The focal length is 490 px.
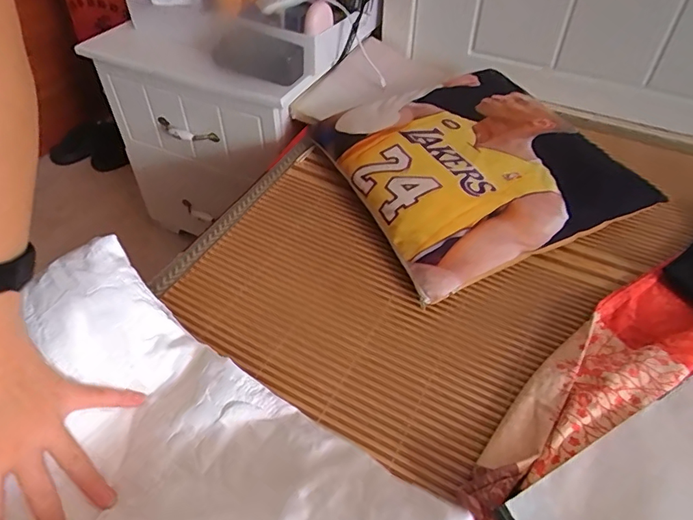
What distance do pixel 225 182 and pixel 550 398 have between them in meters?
0.753

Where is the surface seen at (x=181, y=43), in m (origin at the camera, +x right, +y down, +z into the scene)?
(-0.297, -0.387, 0.872)

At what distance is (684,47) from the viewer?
0.614 m

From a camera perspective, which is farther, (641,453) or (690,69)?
(690,69)

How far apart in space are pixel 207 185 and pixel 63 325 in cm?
66.6

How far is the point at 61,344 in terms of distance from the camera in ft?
1.283

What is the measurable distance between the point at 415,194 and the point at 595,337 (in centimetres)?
25.6

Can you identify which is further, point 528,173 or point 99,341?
point 528,173

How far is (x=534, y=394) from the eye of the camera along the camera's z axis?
468mm

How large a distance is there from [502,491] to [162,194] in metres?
0.944

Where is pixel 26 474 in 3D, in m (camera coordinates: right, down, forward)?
(-0.218, 0.146, 0.331)

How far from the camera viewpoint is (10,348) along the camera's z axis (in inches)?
12.84

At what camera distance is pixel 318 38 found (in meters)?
0.815

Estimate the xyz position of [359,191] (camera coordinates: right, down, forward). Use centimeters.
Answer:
(1.8, -9.2, 65.1)

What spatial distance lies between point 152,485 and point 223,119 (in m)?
0.658

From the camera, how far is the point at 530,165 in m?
0.617

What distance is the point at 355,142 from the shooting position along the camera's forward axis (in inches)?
26.83

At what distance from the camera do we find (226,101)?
2.731 ft

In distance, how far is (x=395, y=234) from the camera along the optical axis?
0.599 metres

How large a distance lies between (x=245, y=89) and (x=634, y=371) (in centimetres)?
68.0

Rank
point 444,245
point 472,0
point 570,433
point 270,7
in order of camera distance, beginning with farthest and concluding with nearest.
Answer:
point 472,0, point 270,7, point 444,245, point 570,433

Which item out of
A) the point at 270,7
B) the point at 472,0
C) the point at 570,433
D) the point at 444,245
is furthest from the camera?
the point at 472,0

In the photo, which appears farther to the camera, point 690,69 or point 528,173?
point 690,69
